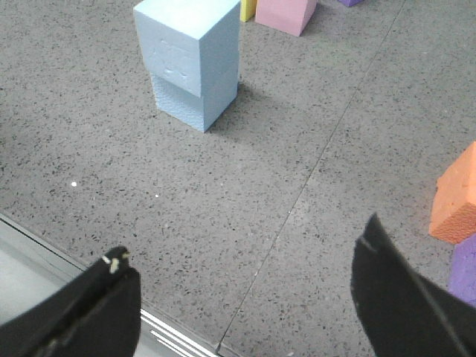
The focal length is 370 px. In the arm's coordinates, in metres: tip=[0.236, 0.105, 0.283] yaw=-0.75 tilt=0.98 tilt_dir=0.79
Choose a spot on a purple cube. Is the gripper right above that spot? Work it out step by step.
Purple cube: at (462, 285)
Where the gripper would land: below the picture
Gap right in the picture ≈ 0.168 m
Gap up in the picture ≈ 0.046 m
Picture right, in the arm's axes = (cos(yaw), sin(yaw)) = (cos(-0.75), sin(-0.75)) = (0.732, -0.682)
Picture up, in the arm's axes = (-sin(yaw), cos(yaw)) = (0.682, 0.732)
Move = gap right * picture right + gap up * picture up = 0.168 * (0.732, -0.682) + 0.046 * (0.682, 0.732) = (0.154, -0.081) m
Target = tip + move = (0.236, 0.105) + (0.154, -0.081) = (0.390, 0.024) m
Length of the move = sqrt(0.154^2 + (-0.081)^2) = 0.174 m
Lined up (within 0.02 m)? 0.174 >= 0.02, so no
